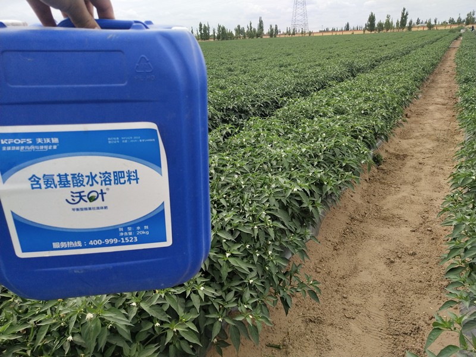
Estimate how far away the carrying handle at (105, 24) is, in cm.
56.0
